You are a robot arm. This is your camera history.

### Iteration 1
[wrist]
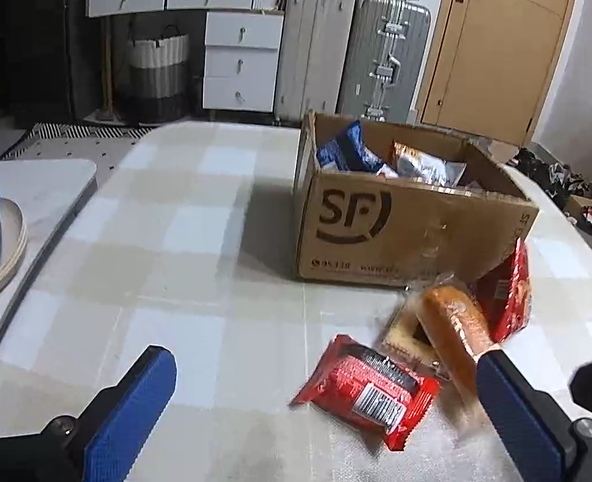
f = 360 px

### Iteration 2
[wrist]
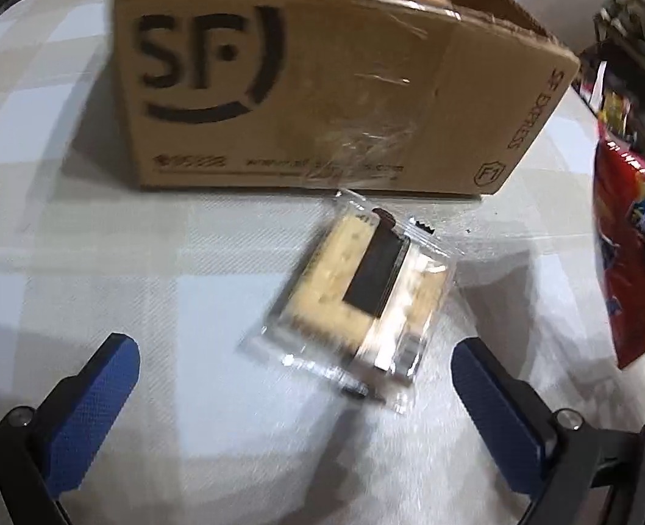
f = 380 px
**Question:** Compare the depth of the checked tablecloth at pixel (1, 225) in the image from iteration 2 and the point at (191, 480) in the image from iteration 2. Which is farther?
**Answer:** the checked tablecloth at pixel (1, 225) in the image from iteration 2

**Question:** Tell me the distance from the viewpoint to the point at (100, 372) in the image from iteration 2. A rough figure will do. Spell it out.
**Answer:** eighty-two millimetres

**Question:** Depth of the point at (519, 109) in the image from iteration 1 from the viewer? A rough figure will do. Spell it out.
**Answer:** two thousand three hundred seventy-seven millimetres

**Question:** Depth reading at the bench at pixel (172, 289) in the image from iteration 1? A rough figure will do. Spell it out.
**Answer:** three hundred eleven millimetres

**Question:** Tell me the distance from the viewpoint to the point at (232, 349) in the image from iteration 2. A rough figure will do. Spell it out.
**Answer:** one hundred fifty millimetres

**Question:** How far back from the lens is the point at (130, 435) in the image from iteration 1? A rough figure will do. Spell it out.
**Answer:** seventy-seven millimetres

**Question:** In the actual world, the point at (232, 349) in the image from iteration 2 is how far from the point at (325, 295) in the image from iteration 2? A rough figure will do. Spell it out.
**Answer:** forty-five millimetres

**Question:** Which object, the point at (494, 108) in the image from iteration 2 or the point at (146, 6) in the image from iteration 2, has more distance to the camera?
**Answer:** the point at (494, 108) in the image from iteration 2

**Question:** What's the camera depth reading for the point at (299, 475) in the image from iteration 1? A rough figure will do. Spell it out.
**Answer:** one hundred ninety-four millimetres

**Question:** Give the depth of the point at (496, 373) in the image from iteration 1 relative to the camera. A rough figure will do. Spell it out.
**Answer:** ninety millimetres

